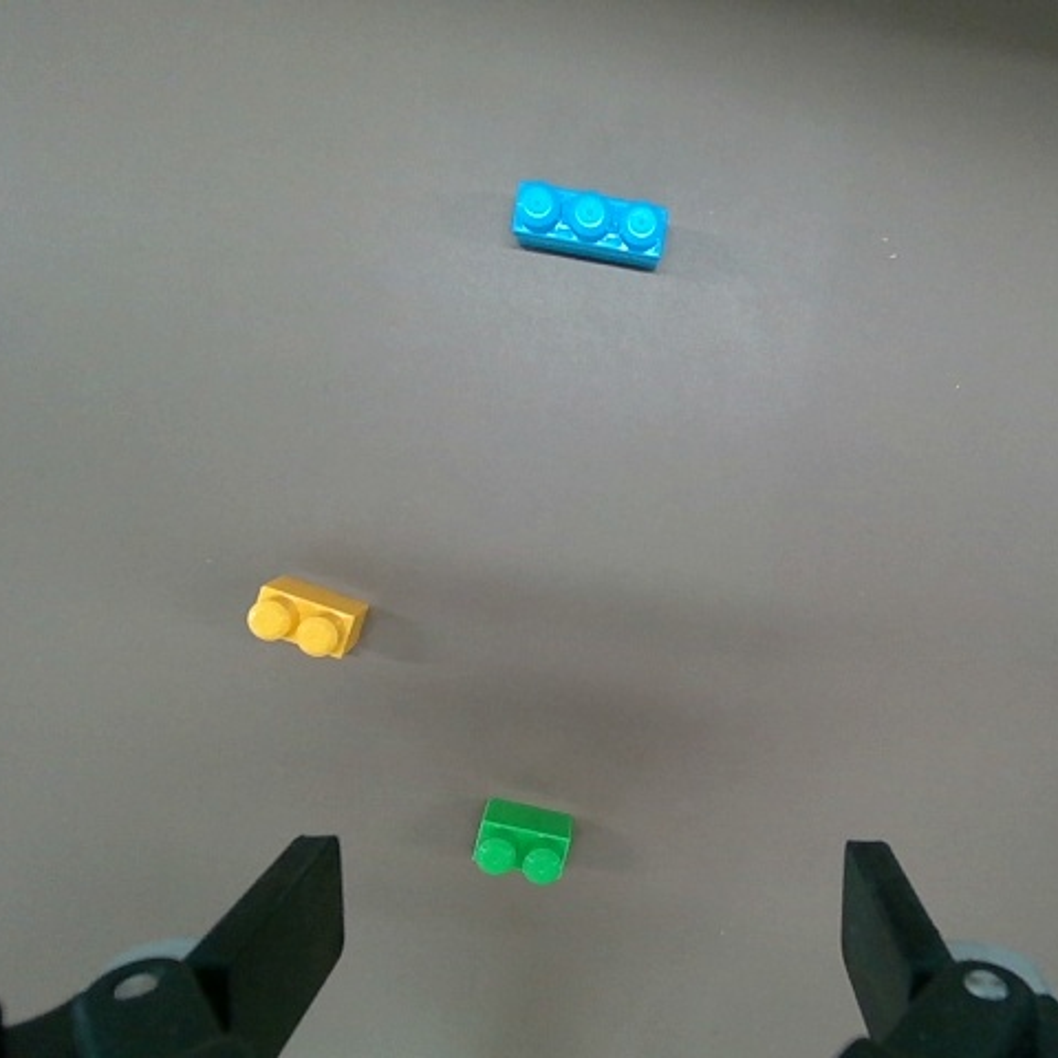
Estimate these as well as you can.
I need the width of the green brick at (523,838). Answer: roughly 4.3 centimetres
Need the blue three-stud brick at (591,225)'s length. Answer: 9.3 centimetres, roughly.
what length is the green brick at (523,838) Answer: 6.0 centimetres, roughly.
